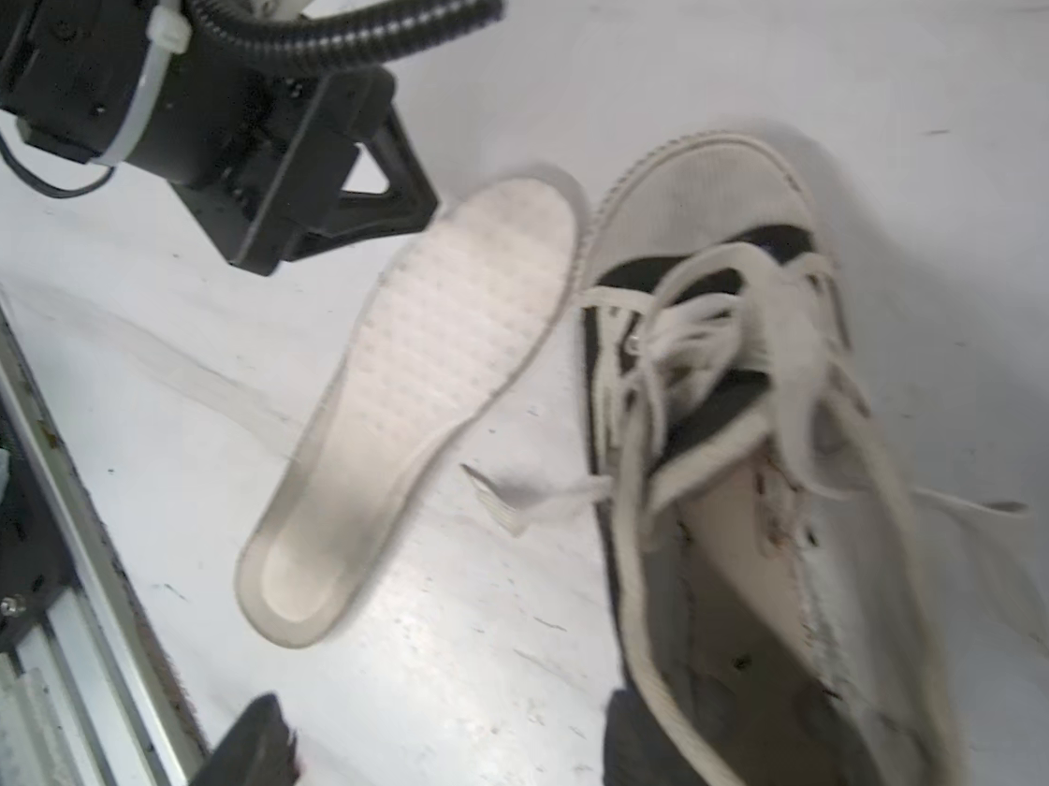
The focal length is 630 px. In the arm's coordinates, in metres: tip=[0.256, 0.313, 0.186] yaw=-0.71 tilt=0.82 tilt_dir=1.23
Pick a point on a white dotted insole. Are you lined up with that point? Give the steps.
White dotted insole: at (463, 306)
Spot straight below the gripper: (603, 633)
Gap right in the image ≈ -0.056 m
Gap up in the image ≈ 0.133 m
Image right, in the arm's axes = (cos(yaw), sin(yaw)) = (cos(-0.71), sin(-0.71)) = (0.758, -0.652)
Image up, in the arm's axes = (-sin(yaw), cos(yaw)) = (0.652, 0.758)
Move = gap right × image right + gap up × image up = -0.056 × (0.758, -0.652) + 0.133 × (0.652, 0.758) = (0.044, 0.137) m
New position = tip + move = (0.256, 0.313) + (0.044, 0.137) = (0.300, 0.450) m
Length of the move = √(0.044² + 0.137²) = 0.144 m
Lined up (within 0.02 m)? 0.144 ≥ 0.02, so no
